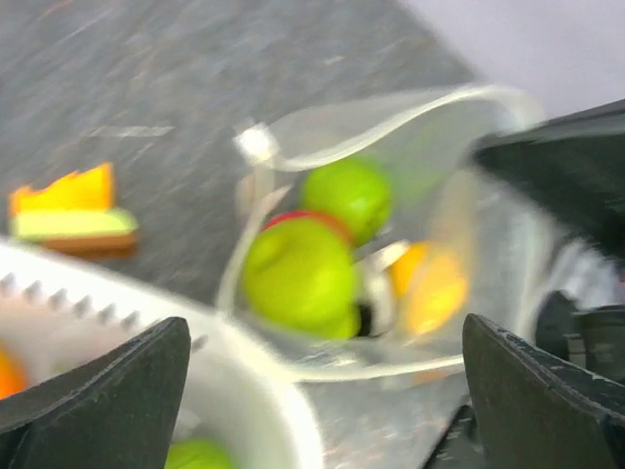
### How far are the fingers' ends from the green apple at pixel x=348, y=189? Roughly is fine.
about 0.23 metres

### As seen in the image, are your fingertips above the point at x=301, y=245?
no

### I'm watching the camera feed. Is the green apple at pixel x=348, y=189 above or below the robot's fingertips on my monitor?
above

